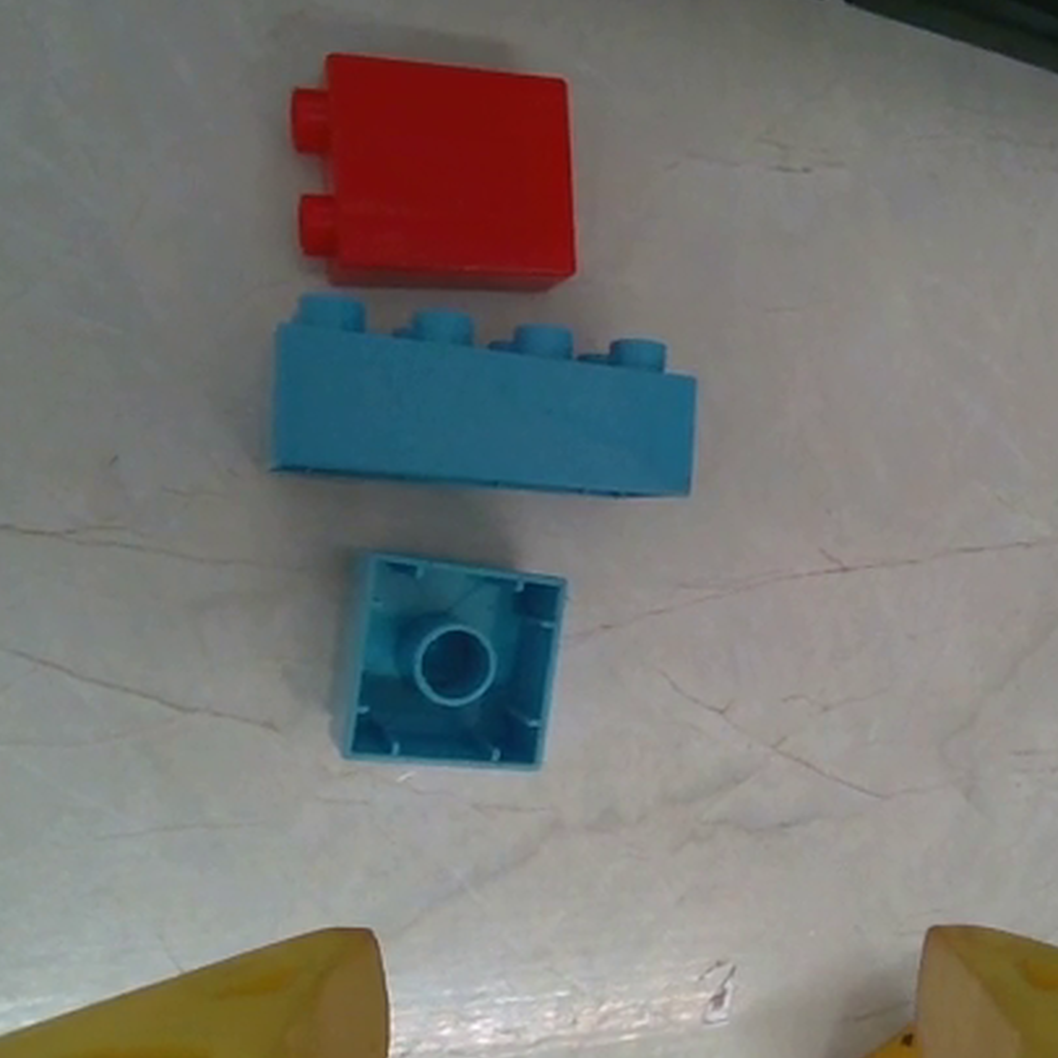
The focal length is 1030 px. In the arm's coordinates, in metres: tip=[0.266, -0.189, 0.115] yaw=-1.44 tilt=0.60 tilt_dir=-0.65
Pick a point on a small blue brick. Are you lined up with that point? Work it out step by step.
Small blue brick: pixel (452, 657)
Where the gripper would land if it went straight down: (409, 776)
Offset right in the image: about 0.005 m
Offset up in the image: about 0.023 m
Image right, in the arm's axes = (cos(yaw), sin(yaw)) = (cos(-1.44), sin(-1.44)) = (0.130, -0.991)
Image up, in the arm's axes = (-sin(yaw), cos(yaw)) = (0.991, 0.130)
Move = offset right * image right + offset up * image up = 0.005 * (0.130, -0.991) + 0.023 * (0.991, 0.130) = (0.023, -0.002) m
Target = tip + move = (0.266, -0.189) + (0.023, -0.002) = (0.289, -0.191) m
Distance to move = sqrt(0.023^2 + (-0.002)^2) = 0.023 m
Lined up (within 0.02 m)? 0.023 >= 0.02, so no
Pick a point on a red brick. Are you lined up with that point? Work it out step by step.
Red brick: pixel (441, 175)
Where the gripper would land if it went straight down: (409, 776)
Offset right in the image: about 0.002 m
Offset up in the image: about 0.099 m
Image right, in the arm's axes = (cos(yaw), sin(yaw)) = (cos(-1.44), sin(-1.44)) = (0.130, -0.991)
Image up, in the arm's axes = (-sin(yaw), cos(yaw)) = (0.991, 0.130)
Move = offset right * image right + offset up * image up = 0.002 * (0.130, -0.991) + 0.099 * (0.991, 0.130) = (0.098, 0.011) m
Target = tip + move = (0.266, -0.189) + (0.098, 0.011) = (0.364, -0.178) m
Distance to move = sqrt(0.098^2 + 0.011^2) = 0.099 m
Lined up (within 0.02 m)? 0.099 >= 0.02, so no
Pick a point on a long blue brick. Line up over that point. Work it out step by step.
Long blue brick: pixel (480, 413)
Where the gripper would land if it went straight down: (409, 776)
Offset right in the image: about 0.004 m
Offset up in the image: about 0.060 m
Image right, in the arm's axes = (cos(yaw), sin(yaw)) = (cos(-1.44), sin(-1.44)) = (0.130, -0.991)
Image up, in the arm's axes = (-sin(yaw), cos(yaw)) = (0.991, 0.130)
Move = offset right * image right + offset up * image up = 0.004 * (0.130, -0.991) + 0.060 * (0.991, 0.130) = (0.060, 0.004) m
Target = tip + move = (0.266, -0.189) + (0.060, 0.004) = (0.326, -0.185) m
Distance to move = sqrt(0.060^2 + 0.004^2) = 0.060 m
Lined up before the move (within 0.02 m)? 0.060 >= 0.02, so no
